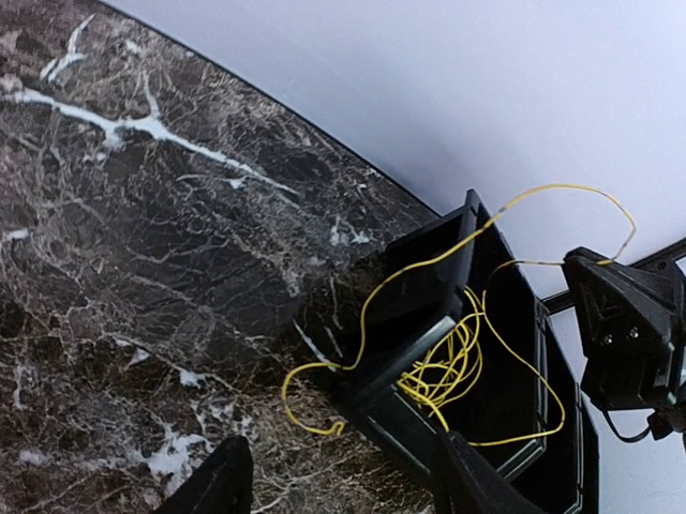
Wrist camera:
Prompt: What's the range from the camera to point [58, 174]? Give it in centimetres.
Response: Point [58, 174] sits about 12.7 cm away.

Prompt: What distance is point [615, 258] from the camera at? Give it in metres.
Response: Looks like 0.579 m.

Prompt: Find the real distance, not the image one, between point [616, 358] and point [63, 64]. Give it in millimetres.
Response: About 372 mm.

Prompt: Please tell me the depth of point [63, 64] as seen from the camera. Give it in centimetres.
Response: Estimated at 14.1 cm.

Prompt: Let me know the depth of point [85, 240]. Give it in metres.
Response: Around 0.128 m.

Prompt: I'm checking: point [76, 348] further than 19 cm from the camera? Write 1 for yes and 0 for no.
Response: 0

